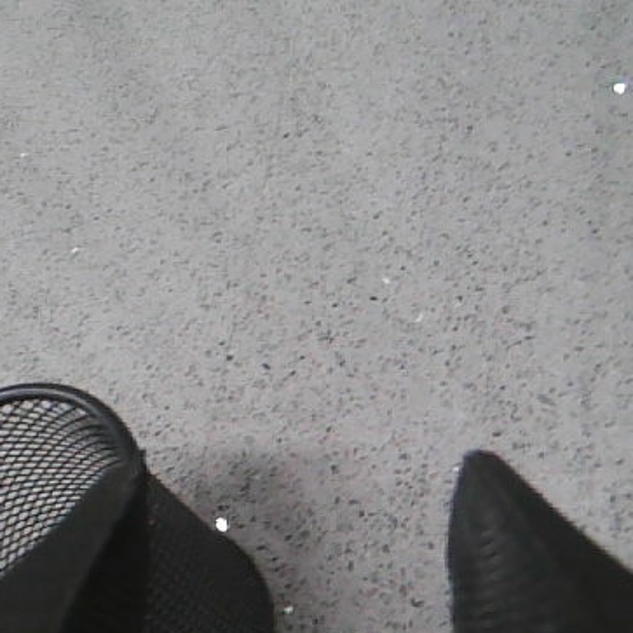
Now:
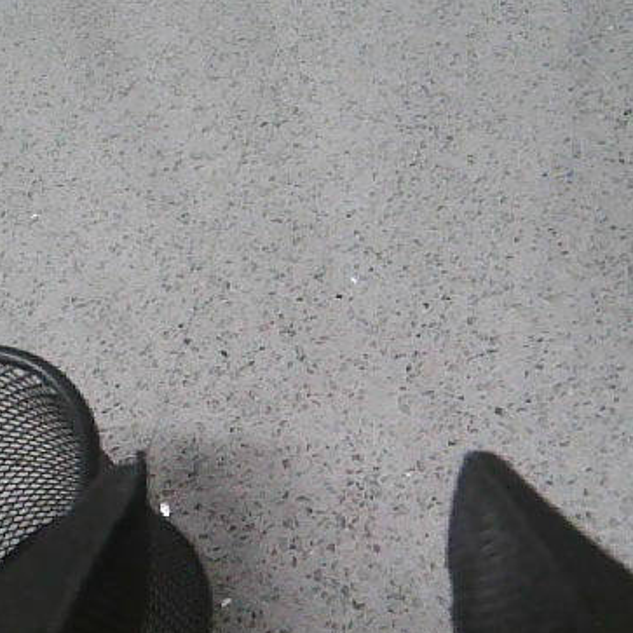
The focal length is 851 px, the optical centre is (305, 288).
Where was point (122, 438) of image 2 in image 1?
[176, 458]
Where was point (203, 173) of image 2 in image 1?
[231, 190]
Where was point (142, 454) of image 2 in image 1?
[195, 472]
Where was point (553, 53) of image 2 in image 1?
[567, 29]
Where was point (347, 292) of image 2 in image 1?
[381, 293]
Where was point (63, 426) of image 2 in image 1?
[112, 453]
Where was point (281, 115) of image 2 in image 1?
[302, 125]
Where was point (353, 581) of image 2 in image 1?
[409, 580]
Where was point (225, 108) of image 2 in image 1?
[247, 124]
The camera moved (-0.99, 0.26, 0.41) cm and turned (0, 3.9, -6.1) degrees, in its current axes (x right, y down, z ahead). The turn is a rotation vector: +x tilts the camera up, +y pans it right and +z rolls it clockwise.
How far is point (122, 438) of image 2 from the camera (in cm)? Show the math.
Same point in image 1: (176, 458)
Lens distortion: small
With the camera's turn undone = (176, 458) rotated by (0, -3.9, 6.1) degrees = (98, 442)
Disparity in x = 98 - 122 = -24 px
Pixels from centre = 98 - 305 = -207 px
Depth = (focal length * move right - pixels from centre * move ahead) / disparity = (851 * (-0.99) - (-207) * 0.41) / (-24) = (-842.49 - (-84.87)) / (-24) = -757.62 / (-24) = 31.6 cm
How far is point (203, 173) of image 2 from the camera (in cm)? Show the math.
Same point in image 1: (231, 190)
Lens distortion: small
With the camera's turn undone = (231, 190) rotated by (0, -3.9, 6.1) degrees = (183, 179)
Disparity in x = 183 - 203 = -20 px
Pixels from centre = 183 - 305 = -122 px
Depth = (focal length * move right - pixels from centre * move ahead) / disparity = (851 * (-0.99) - (-122) * 0.41) / (-20) = (-842.49 - (-50.02)) / (-20) = -792.47 / (-20) = 39.6 cm
